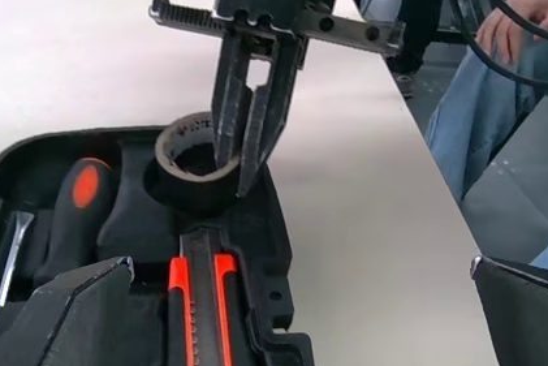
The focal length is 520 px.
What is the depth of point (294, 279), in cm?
24.3
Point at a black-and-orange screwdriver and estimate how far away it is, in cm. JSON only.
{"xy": [87, 189], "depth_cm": 25.2}
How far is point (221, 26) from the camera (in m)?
0.23
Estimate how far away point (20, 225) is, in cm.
24.7
